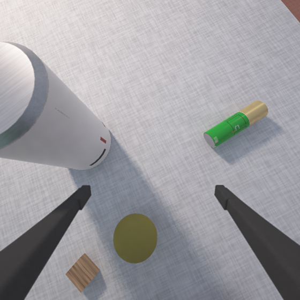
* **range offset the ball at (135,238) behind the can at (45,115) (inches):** 2
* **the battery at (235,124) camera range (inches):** 7
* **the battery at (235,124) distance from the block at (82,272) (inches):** 9
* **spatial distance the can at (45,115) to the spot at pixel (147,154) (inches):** 5
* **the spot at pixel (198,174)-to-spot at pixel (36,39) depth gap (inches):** 2
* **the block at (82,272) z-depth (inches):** 7
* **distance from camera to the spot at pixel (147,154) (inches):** 8
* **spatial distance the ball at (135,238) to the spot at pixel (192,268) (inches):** 3
